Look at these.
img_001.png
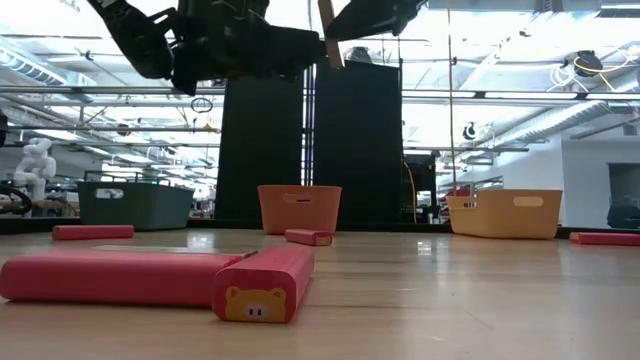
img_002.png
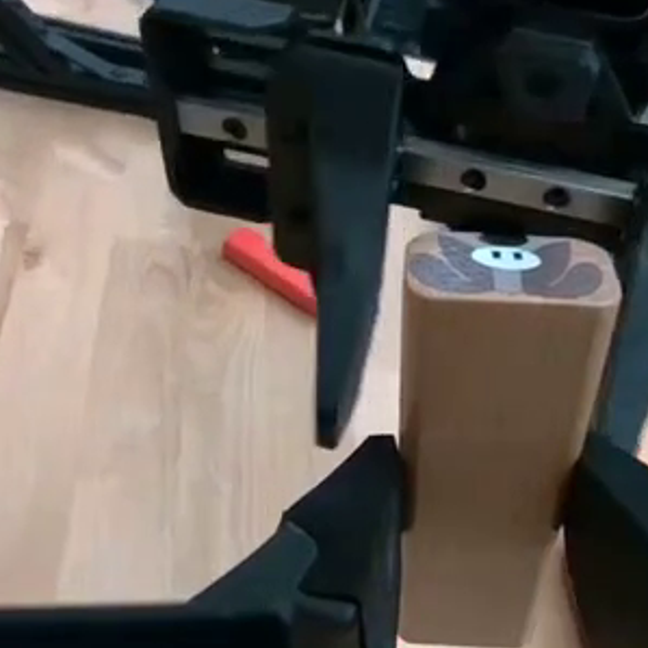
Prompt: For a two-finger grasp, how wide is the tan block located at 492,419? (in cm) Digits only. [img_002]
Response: 2.5

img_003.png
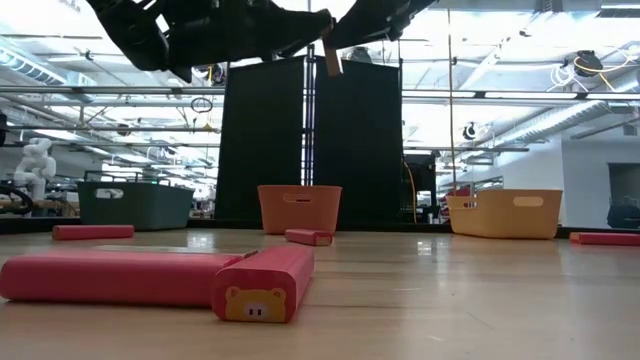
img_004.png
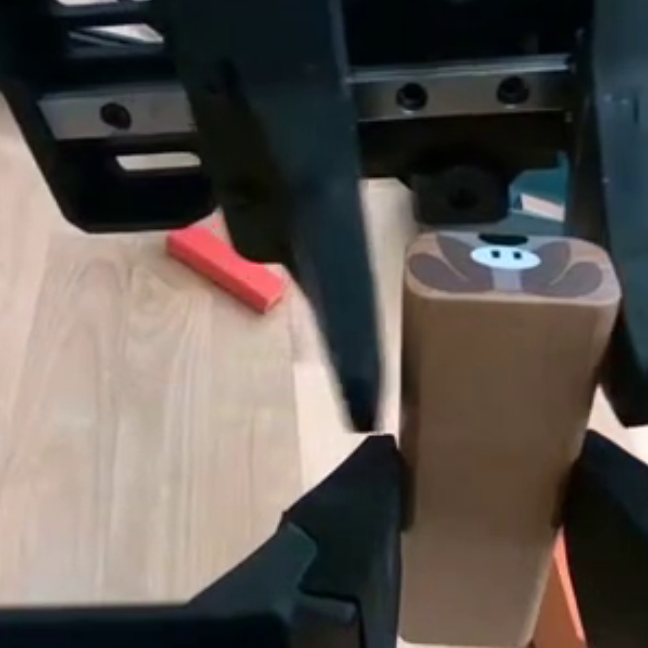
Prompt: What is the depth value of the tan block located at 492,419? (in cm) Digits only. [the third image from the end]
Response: 9.2

